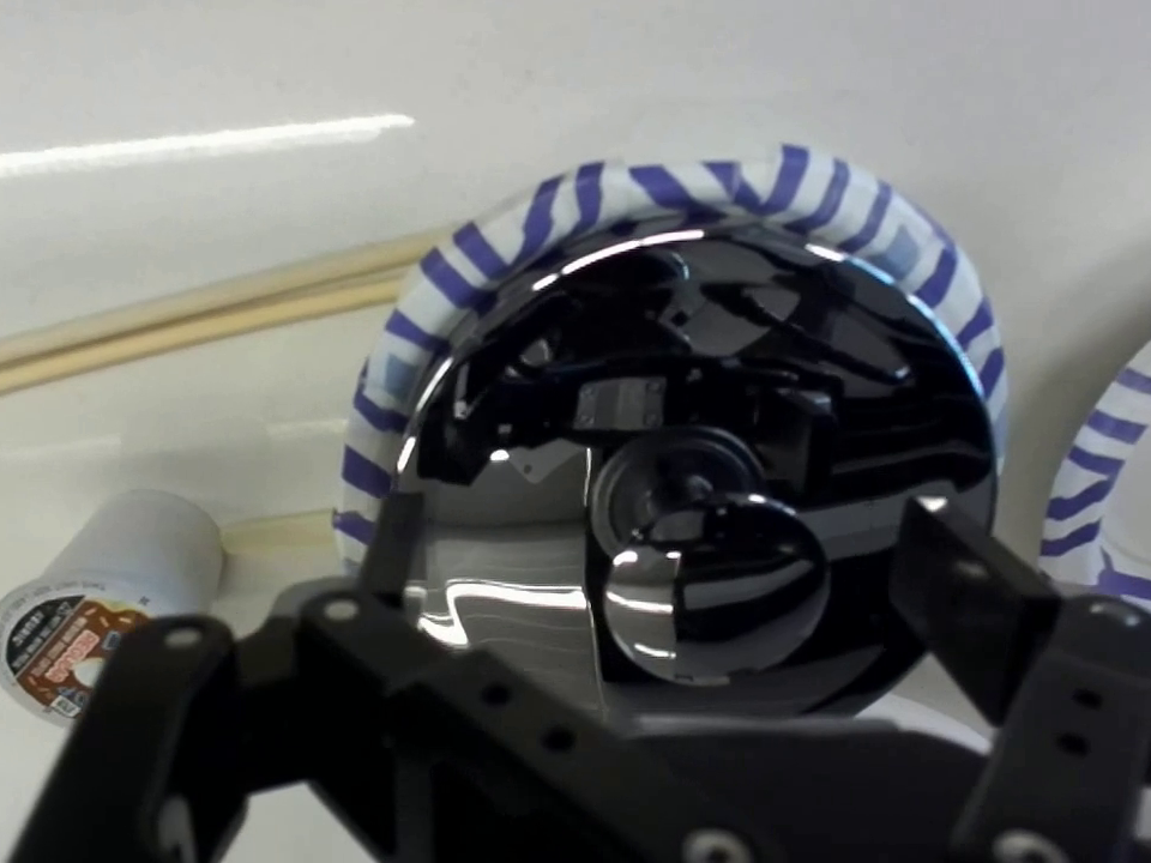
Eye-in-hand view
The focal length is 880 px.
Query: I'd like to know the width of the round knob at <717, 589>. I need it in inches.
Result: 1.7 in
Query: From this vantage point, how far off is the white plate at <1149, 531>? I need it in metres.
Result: 0.246 m
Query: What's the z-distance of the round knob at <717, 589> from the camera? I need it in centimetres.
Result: 16.9 cm
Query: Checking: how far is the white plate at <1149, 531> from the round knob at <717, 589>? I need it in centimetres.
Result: 16.0 cm
